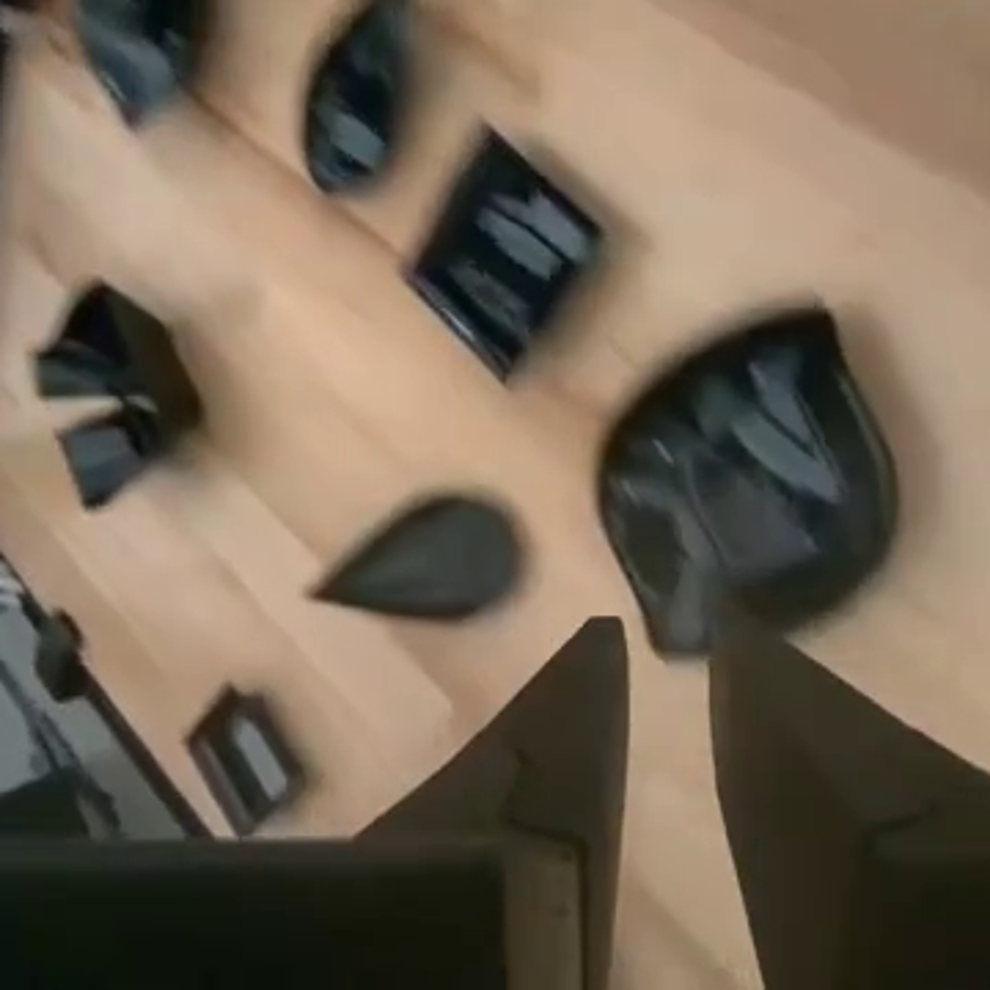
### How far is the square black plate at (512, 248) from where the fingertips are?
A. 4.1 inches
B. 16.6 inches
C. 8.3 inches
C

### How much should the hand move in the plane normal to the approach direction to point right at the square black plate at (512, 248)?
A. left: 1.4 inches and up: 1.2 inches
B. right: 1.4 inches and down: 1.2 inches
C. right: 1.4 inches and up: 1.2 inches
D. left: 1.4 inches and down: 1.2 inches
A

